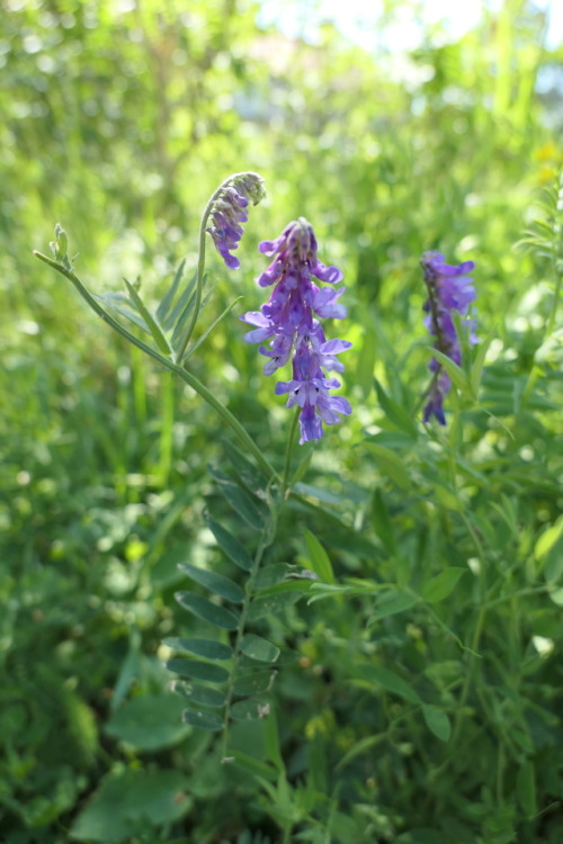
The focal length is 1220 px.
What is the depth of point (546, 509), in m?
0.425
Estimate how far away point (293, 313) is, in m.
0.290
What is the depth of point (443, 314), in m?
0.329
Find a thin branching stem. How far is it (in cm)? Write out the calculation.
Pixel: (167, 366)
Edge pixels: (36, 251), (275, 472)
Size in the image = √((275 - 36)² + (472 - 251)²) = 326 px
True size ≈ 8.0 cm
Distance from the camera = focal length · true size / size in the image = 1220 · 8.0 / 326 = 29.9 cm
